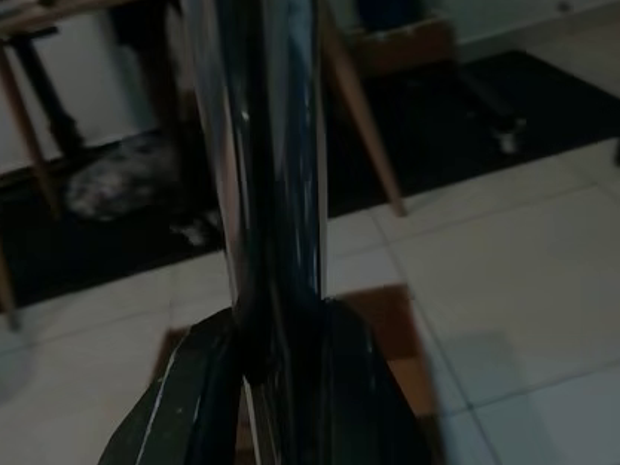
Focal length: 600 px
<question>I need the actual distance from point [335, 327] to point [375, 388], not the on-screen one. Answer in cm.</question>
<answer>about 1.5 cm</answer>
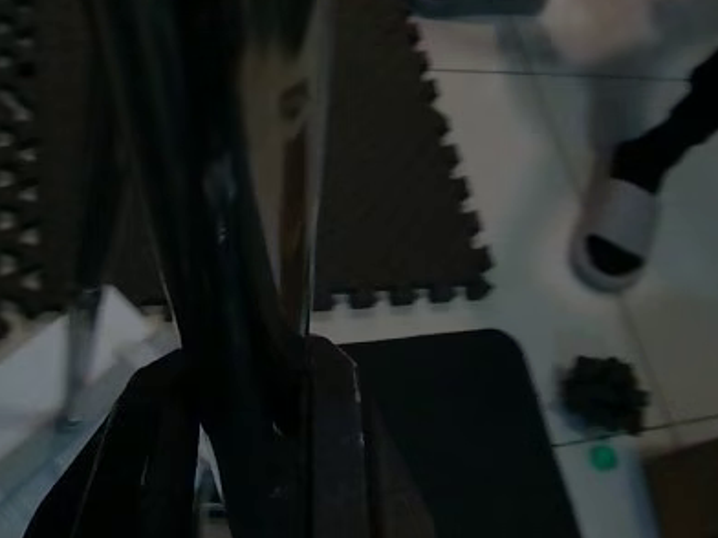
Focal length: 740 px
<question>I need the actual distance from point [11, 41] to point [594, 154], not the on-screen one. Answer in cm.</question>
<answer>about 82.7 cm</answer>
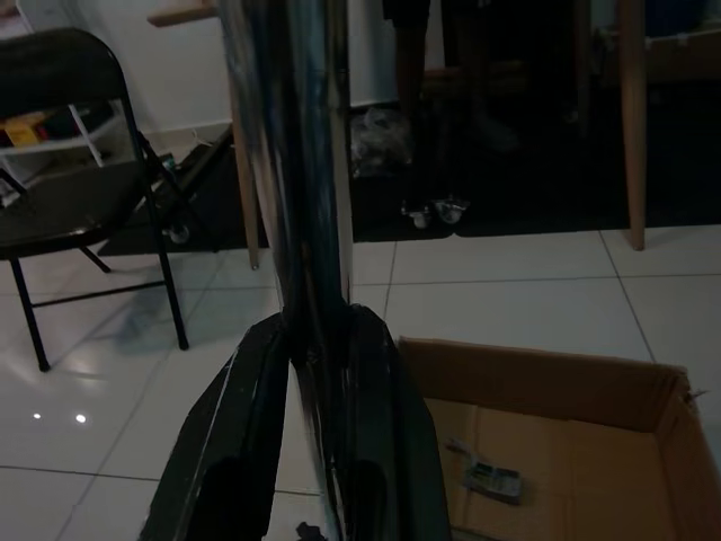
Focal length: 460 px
<question>I need the actual distance from point [189, 472] to point [650, 316], not the on-screen one. Answer in cm.</question>
<answer>about 111.2 cm</answer>
